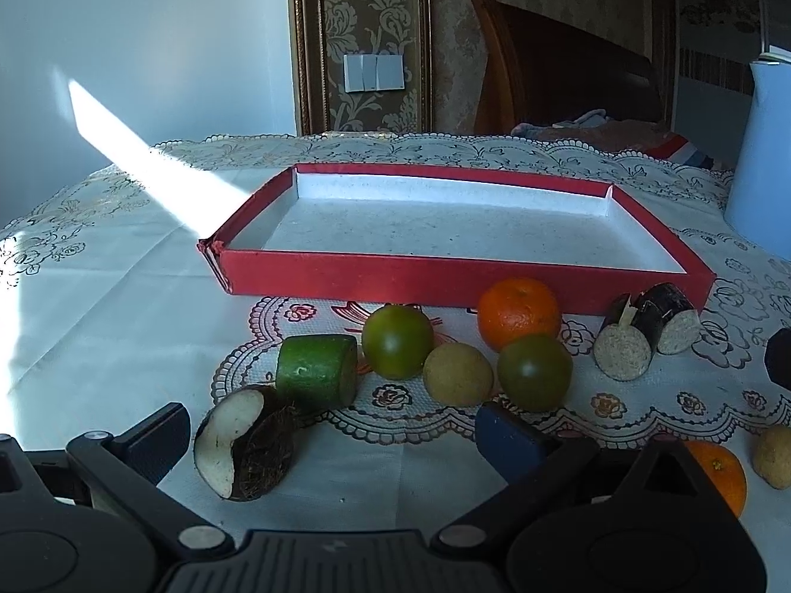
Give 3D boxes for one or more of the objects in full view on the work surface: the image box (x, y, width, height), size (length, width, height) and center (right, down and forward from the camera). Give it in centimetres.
brown taro piece: [193, 385, 103, 116], [3.4, 2.1, 3.7], [-4.8, 5.4, 13.8] cm

